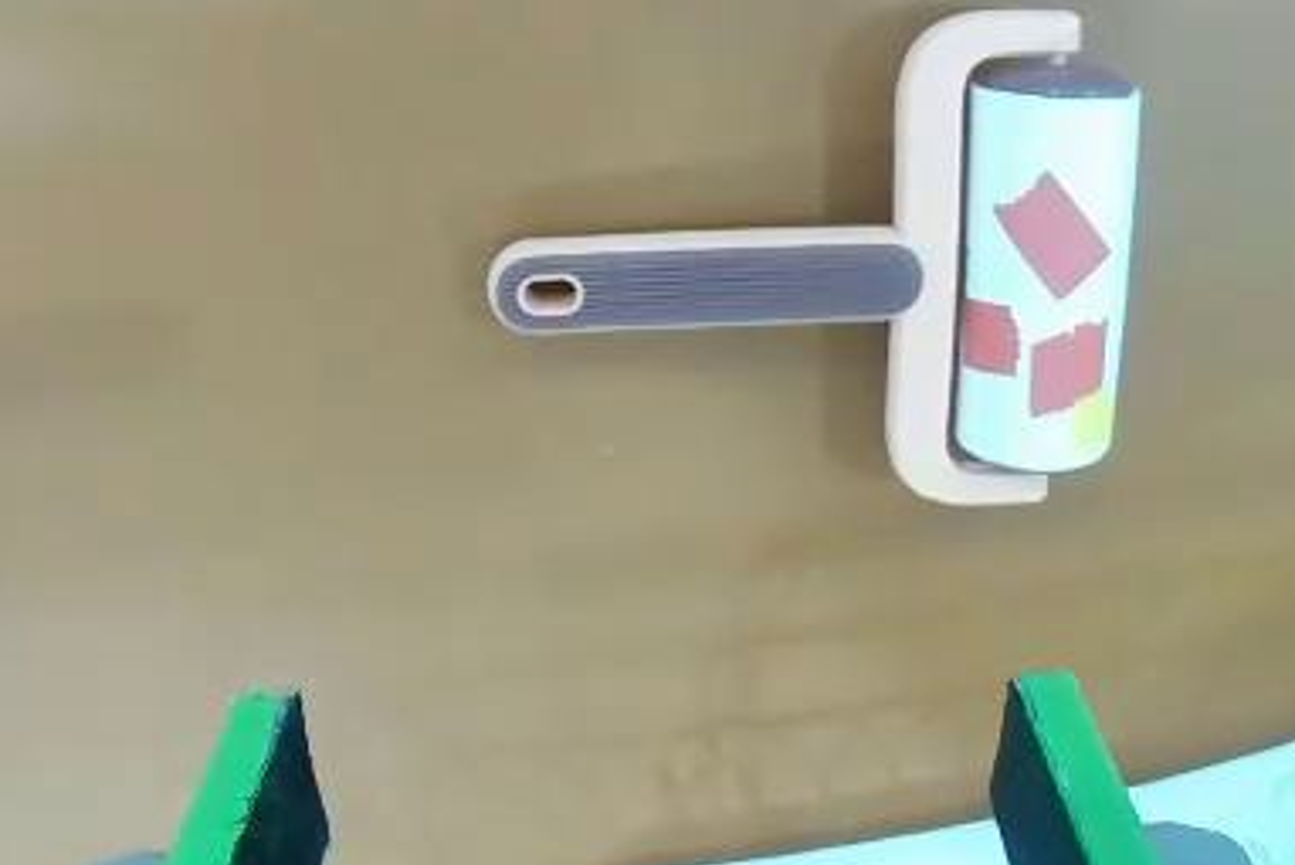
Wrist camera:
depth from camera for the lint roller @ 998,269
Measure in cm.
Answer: 31.5 centimetres.
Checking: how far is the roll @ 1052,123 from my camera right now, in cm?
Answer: 29.8 centimetres.
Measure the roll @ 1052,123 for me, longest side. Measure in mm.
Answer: 110 millimetres.
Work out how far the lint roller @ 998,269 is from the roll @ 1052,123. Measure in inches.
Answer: 1.6 inches.
